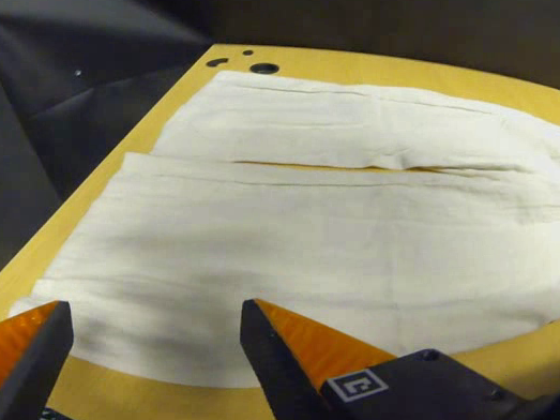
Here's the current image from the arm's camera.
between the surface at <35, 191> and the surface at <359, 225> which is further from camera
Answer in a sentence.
The surface at <35, 191> is further away.
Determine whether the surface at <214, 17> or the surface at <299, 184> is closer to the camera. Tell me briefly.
Going with the surface at <299, 184>.
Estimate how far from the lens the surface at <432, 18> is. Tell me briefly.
20.1 inches or so.
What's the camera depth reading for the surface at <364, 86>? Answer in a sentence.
It's about 20.3 inches away.
